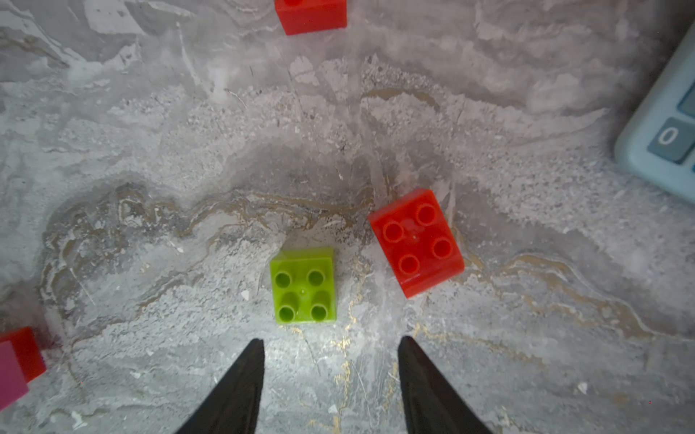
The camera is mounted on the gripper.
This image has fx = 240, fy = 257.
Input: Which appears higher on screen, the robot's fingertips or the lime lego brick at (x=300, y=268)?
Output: the lime lego brick at (x=300, y=268)
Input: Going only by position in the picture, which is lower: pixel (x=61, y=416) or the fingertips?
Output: pixel (x=61, y=416)
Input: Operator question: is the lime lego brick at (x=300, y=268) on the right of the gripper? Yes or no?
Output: no
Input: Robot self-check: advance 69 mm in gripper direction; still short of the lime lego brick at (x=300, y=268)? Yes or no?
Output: no
